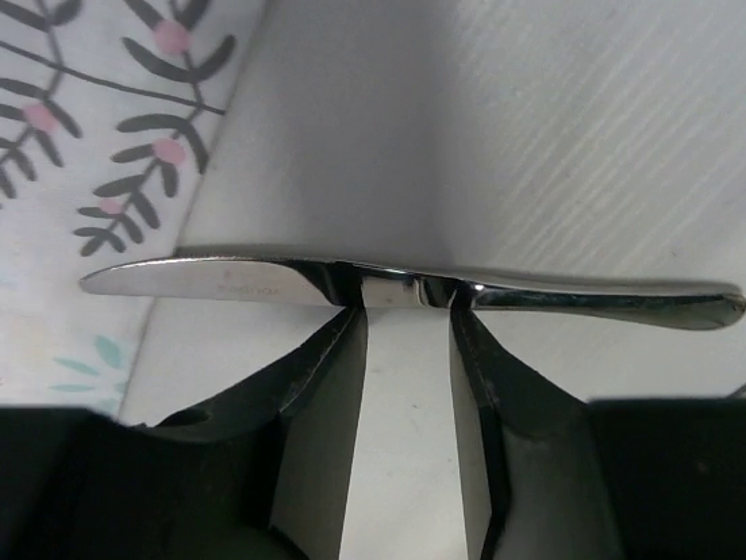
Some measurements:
Q: The knife at (581, 296): left or right of the hand?
A: Right.
Q: depth of the knife at (581, 296)
Answer in centimetres. A rough figure will do.
A: 15 centimeters.
